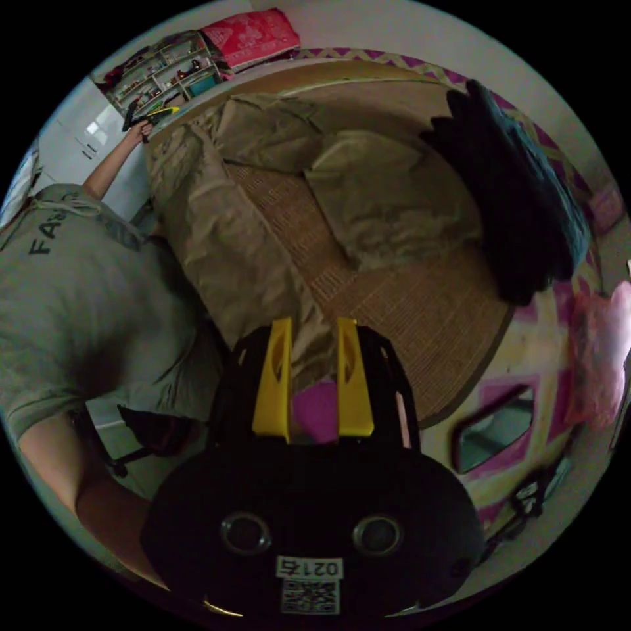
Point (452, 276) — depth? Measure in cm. Depth: 28.4 cm.
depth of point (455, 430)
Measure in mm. Maybe 241 mm.
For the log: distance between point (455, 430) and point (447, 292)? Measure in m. Just about 0.250 m.
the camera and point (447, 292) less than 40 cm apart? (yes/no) Yes.
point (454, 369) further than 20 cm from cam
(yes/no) Yes.
